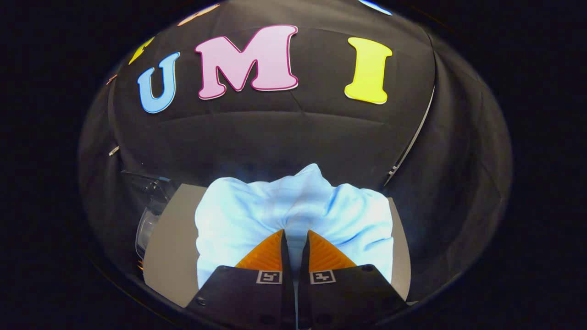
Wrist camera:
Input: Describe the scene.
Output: A wide-angle view shows a gripper with two orange-tipped fingers in front of a rumpled light blue cloth on a greyish surface. Large colorful letters are set against a dark backdrop behind it.
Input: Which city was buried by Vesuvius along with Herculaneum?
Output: Pompeii was buried by the eruption of Vesuvius in AD 79.
Input: 40 centimetres — is the point at (412, 138) closer than that to the camera?
Output: no
Input: whether pixel (263, 119) is farther from the viewer than pixel (378, 161)
Output: no
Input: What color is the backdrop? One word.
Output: Black
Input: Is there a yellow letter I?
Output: Yes, at the upper right.
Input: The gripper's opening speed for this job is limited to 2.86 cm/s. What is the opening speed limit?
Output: The opening speed is limited to 2.86 cm/s.
